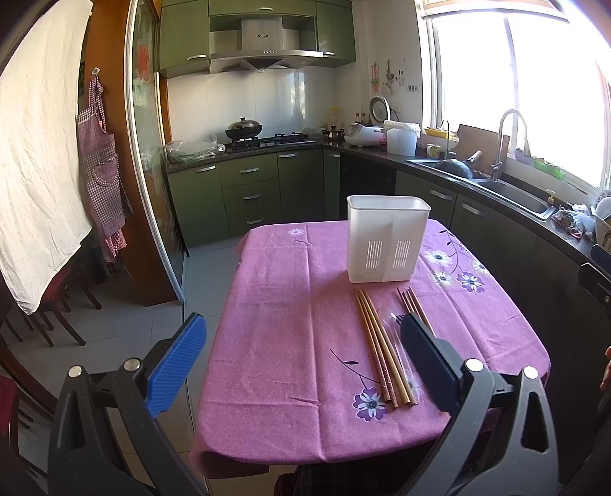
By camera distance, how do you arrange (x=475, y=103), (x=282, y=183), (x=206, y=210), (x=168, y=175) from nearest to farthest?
1. (x=475, y=103)
2. (x=168, y=175)
3. (x=206, y=210)
4. (x=282, y=183)

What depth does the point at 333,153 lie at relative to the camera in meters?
1.705

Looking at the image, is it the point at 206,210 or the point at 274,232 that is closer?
the point at 274,232

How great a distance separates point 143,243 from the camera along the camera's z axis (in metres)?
1.140

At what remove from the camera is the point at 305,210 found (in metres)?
2.112

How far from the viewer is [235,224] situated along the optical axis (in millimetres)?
1927

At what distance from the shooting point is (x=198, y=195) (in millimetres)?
1673

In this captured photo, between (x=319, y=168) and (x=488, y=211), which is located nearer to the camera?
(x=488, y=211)

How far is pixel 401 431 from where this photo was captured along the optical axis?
0.203 m

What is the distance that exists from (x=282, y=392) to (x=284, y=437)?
0.215ft

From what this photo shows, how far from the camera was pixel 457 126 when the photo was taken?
4.113ft

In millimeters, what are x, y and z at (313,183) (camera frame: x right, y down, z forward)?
(94, -589, 1996)

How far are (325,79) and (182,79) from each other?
1461mm

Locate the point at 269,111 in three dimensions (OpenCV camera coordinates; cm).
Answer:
(-32.9, -138.2, 201.9)

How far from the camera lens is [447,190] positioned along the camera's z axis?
86.4 cm

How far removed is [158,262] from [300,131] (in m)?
1.862

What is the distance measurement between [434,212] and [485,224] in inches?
11.35

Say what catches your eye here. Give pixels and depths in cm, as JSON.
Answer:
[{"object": "purple cloth", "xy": [290, 336], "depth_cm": 35.1}, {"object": "white slotted utensil holder", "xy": [387, 243], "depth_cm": 39.5}]
